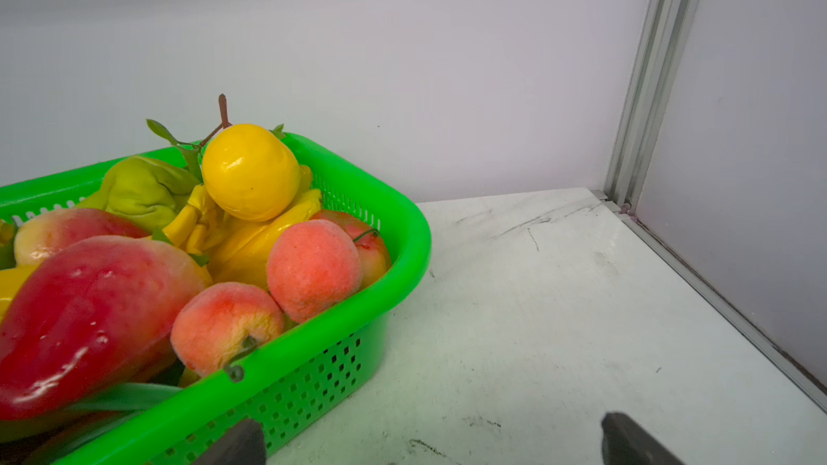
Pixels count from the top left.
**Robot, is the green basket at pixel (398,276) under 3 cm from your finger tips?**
no

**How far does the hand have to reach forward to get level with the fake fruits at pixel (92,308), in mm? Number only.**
45

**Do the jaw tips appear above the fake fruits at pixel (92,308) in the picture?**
no

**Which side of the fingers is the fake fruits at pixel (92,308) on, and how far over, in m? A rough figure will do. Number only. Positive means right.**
-0.12

